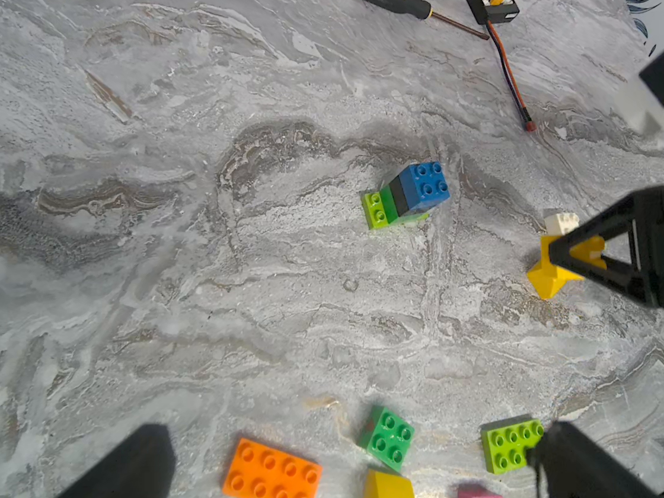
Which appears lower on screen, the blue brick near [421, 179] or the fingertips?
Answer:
the fingertips
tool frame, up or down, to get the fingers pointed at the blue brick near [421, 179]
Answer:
down
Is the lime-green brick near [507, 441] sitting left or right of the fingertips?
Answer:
right
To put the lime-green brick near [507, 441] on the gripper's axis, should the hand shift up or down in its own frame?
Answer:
down
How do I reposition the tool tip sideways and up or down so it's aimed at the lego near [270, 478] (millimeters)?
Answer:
61 to the left and 184 down
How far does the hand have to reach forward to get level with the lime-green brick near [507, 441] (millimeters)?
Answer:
170
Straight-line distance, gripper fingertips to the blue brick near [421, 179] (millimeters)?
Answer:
263
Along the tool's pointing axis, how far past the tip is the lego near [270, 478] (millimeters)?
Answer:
107
